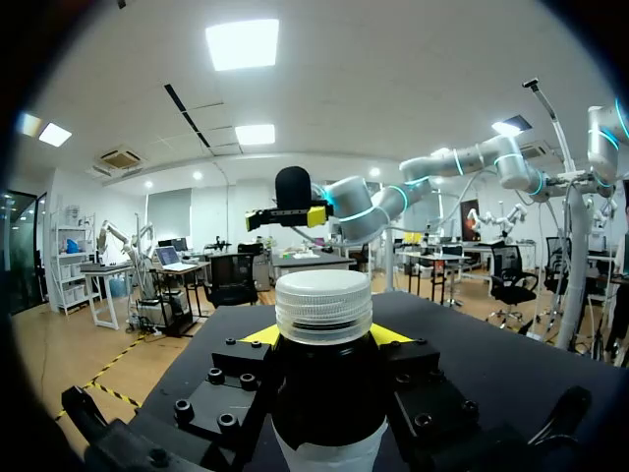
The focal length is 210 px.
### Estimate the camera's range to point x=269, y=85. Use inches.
58.4

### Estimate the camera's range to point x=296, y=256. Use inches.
85.7

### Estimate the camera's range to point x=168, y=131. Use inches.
69.6

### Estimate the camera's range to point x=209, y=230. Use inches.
152.2

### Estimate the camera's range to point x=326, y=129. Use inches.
98.4

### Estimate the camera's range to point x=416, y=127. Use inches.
92.2

